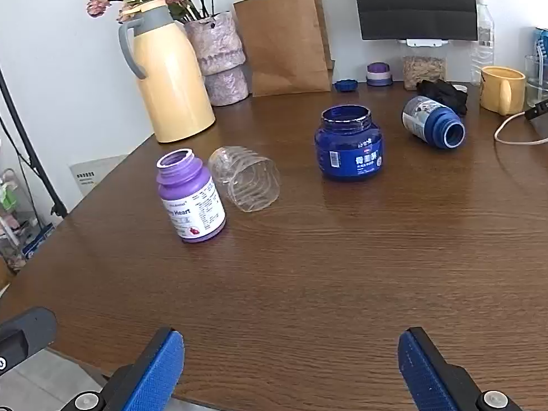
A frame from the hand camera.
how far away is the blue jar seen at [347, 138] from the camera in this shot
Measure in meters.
0.396 m.
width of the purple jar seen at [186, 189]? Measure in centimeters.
6.1 cm.
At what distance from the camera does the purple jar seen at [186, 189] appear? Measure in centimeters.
34.9 cm.
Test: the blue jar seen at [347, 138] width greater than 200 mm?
Nope.
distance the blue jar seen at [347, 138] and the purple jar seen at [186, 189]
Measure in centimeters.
19.6 cm.
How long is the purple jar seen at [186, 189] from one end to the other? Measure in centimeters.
10.8 cm.
